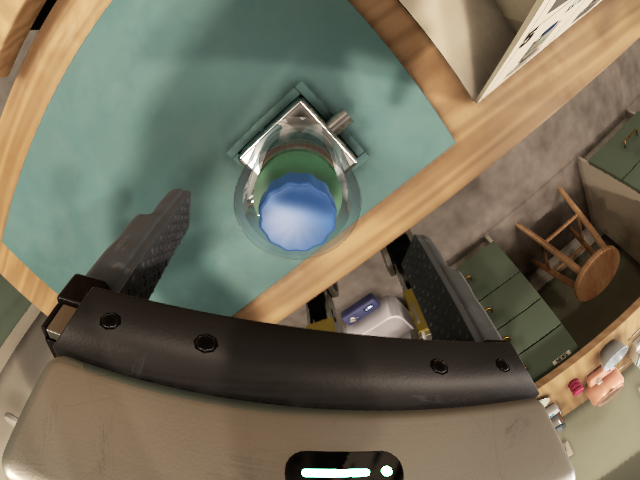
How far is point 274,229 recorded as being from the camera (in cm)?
16.2

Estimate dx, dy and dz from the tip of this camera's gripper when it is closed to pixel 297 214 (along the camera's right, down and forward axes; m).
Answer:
(-0.003, -0.008, 0.006)

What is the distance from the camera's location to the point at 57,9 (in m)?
0.176

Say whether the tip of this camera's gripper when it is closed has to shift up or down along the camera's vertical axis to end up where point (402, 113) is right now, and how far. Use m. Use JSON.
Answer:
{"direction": "up", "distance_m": 0.106}

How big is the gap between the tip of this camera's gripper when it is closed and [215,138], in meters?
0.159

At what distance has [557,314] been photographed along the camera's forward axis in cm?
128.7

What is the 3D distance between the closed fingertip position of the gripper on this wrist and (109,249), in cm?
8.9

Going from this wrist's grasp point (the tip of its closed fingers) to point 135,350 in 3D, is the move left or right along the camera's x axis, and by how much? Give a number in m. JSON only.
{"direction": "left", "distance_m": 0.026}

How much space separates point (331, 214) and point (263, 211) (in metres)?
0.034

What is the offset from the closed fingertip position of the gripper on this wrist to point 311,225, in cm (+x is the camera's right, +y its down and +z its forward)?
(0.4, -0.3, 0.9)

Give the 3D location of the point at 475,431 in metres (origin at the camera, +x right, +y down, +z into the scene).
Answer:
(0.031, 0.038, 0.049)

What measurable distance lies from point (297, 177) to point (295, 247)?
37 millimetres

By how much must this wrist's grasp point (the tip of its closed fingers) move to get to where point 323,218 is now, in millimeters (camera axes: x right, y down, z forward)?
(10, -6, 8)

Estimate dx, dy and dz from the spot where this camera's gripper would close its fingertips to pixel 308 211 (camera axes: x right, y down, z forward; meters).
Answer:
(0.003, -0.009, 0.005)

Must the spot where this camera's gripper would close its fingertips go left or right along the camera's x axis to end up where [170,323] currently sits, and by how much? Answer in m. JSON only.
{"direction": "left", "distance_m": 0.022}

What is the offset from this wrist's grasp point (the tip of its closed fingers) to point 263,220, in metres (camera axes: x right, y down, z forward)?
(-0.020, -0.005, 0.006)

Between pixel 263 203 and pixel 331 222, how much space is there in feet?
0.117

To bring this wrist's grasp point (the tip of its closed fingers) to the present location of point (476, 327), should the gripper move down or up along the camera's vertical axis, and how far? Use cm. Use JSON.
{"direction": "down", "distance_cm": 3.6}

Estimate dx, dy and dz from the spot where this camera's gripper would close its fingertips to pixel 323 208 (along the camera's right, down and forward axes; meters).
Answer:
(0.010, -0.011, 0.005)

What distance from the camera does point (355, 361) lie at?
6.1 centimetres
